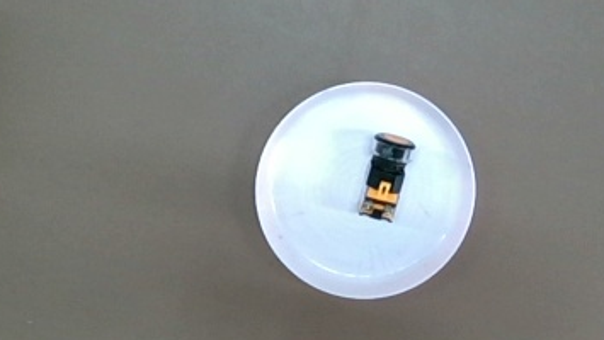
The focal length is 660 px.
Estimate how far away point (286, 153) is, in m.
0.561
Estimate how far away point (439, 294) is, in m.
0.589
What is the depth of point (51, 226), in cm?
58.0
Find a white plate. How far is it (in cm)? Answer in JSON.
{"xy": [346, 252], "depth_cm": 57.8}
